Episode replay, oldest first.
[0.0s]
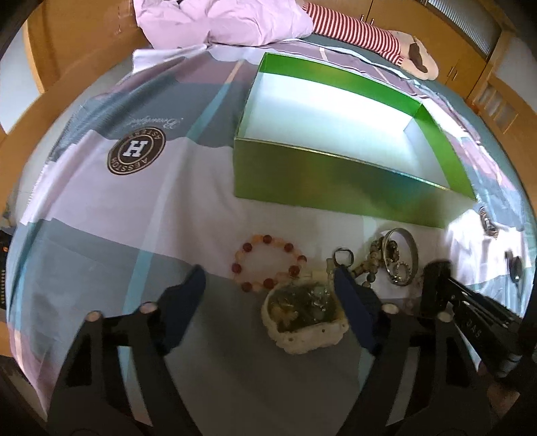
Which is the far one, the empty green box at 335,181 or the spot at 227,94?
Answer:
The spot at 227,94 lies farther out.
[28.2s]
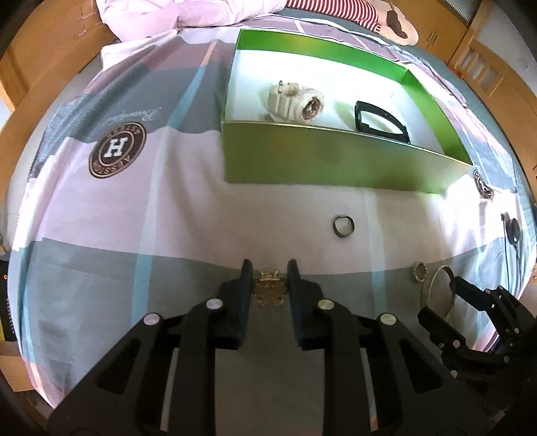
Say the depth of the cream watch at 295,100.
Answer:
Close to 0.183 m.
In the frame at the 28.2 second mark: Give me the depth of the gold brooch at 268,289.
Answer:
Approximately 0.123 m.
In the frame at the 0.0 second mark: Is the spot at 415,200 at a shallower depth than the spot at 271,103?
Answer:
yes
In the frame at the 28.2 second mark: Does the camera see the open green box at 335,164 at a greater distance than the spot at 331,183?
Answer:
no
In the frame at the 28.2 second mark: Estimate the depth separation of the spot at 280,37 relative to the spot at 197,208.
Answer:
0.036 m farther.
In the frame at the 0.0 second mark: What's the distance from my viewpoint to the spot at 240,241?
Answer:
Close to 0.171 m.
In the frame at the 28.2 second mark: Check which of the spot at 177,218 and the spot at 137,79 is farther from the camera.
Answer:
The spot at 137,79.
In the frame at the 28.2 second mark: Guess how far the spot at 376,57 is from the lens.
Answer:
Estimated at 0.214 m.
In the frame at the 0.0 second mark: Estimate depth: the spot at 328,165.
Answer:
0.141 m from the camera.
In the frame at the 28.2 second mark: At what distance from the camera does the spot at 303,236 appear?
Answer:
Estimated at 0.167 m.
